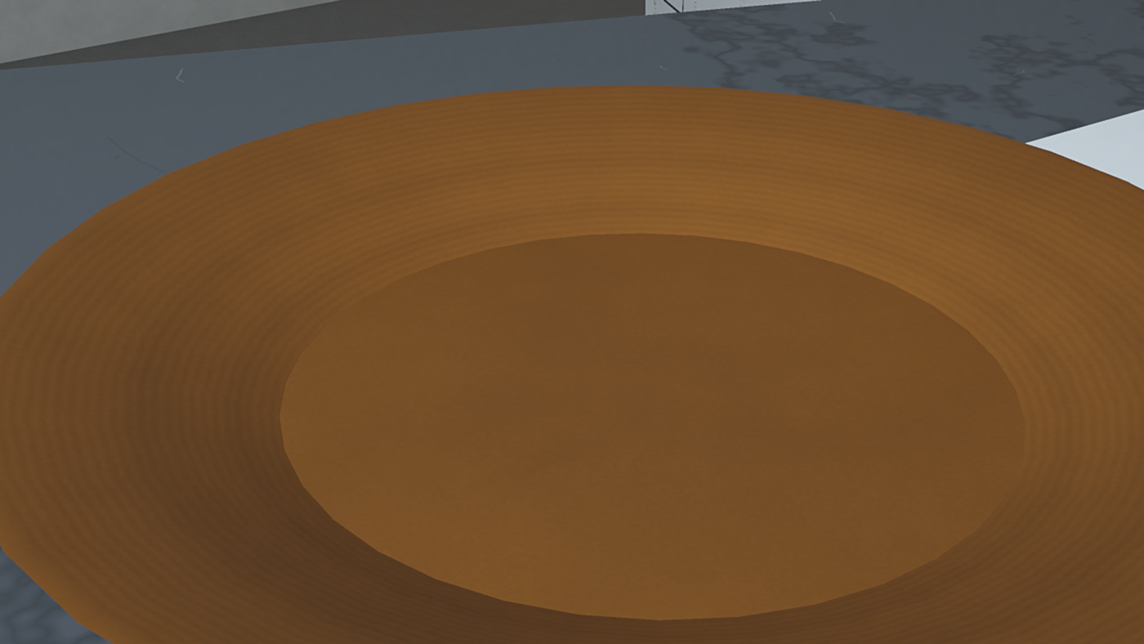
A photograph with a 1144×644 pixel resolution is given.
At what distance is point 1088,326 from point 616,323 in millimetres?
79

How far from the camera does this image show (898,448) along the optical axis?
0.231 m

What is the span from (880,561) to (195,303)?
0.400 feet

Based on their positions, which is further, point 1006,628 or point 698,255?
point 698,255

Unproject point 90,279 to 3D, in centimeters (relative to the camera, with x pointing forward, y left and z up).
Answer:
(25.4, 8.0, 0.7)

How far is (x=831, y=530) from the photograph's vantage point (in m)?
0.213

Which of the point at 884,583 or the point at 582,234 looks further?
the point at 582,234

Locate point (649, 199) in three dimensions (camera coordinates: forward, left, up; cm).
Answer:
(30.6, -1.5, 2.4)

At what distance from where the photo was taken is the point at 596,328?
26.5 centimetres

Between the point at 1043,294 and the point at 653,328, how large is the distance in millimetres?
68

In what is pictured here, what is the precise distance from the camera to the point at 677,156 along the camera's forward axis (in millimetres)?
314

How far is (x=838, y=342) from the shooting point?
0.261m

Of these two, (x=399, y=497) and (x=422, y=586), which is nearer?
(x=422, y=586)

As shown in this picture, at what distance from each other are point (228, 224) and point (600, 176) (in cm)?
7.6

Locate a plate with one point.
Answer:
(590,383)

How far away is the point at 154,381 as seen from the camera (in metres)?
0.235

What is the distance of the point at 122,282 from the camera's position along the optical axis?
0.256 metres

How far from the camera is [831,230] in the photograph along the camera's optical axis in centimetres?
29.4
